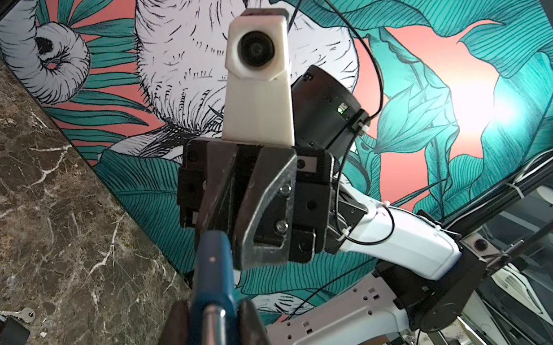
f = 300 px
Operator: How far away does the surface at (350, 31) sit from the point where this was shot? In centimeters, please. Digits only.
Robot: 67.6
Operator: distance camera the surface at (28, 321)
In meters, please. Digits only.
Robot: 0.302
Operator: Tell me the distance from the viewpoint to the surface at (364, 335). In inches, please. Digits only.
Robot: 18.2
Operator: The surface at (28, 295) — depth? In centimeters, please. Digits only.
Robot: 31.6
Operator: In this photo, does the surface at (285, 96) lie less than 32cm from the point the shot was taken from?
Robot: Yep.
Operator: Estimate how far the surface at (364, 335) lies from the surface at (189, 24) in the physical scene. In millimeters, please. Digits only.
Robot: 607
